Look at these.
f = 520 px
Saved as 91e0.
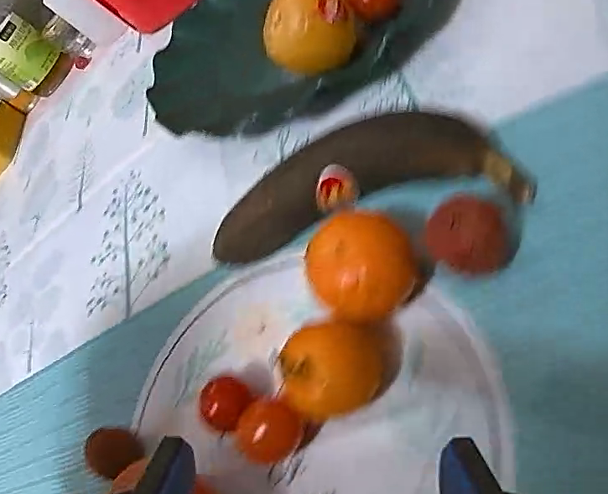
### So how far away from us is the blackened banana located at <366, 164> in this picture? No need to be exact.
9in.

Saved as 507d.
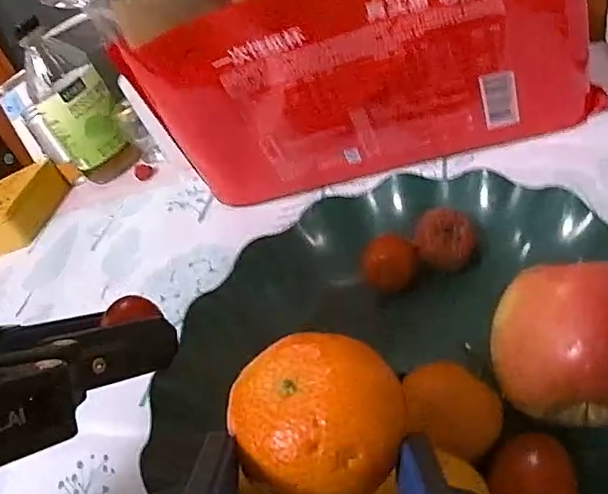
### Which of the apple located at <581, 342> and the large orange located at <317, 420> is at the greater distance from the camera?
The apple.

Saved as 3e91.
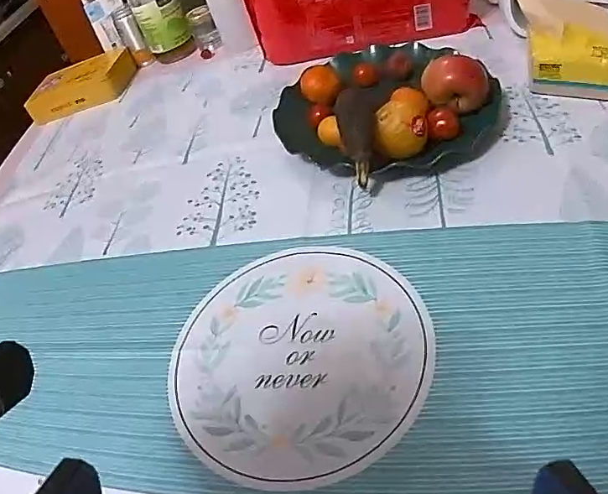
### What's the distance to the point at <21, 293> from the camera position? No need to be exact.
20in.

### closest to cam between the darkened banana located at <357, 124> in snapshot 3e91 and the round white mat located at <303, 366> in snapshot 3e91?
The round white mat.

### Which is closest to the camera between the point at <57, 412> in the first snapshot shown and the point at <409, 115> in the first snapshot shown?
The point at <409, 115> in the first snapshot shown.

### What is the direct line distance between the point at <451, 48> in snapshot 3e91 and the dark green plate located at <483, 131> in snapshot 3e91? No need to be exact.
6in.

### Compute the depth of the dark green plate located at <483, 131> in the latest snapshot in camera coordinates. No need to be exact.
18in.

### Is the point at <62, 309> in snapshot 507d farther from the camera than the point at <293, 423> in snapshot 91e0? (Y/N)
Y.

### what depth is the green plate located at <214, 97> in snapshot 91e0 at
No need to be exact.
14in.

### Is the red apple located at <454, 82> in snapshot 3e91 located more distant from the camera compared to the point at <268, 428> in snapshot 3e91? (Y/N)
Y.

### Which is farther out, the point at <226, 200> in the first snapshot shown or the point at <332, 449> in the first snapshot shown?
The point at <226, 200> in the first snapshot shown.

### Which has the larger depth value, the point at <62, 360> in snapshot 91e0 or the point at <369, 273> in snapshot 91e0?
The point at <62, 360> in snapshot 91e0.

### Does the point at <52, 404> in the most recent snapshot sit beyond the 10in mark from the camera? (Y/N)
Y.

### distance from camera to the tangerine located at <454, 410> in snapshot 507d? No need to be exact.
6in.

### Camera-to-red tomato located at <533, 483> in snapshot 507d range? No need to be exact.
5in.

